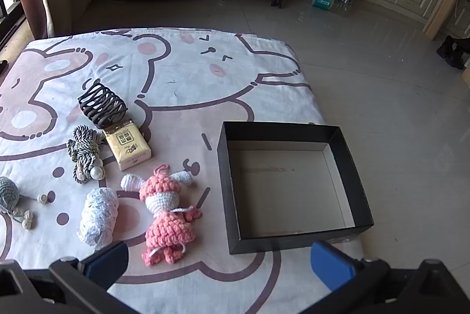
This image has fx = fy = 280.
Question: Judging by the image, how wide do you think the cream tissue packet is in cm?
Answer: It's about 5.3 centimeters across.

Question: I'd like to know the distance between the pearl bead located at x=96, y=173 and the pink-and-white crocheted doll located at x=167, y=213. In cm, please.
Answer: roughly 12.6 centimeters

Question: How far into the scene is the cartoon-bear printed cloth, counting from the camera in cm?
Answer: Roughly 53.9 centimeters.

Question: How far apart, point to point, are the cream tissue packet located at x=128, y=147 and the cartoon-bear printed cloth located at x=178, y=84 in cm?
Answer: That's roughly 19.3 centimeters.

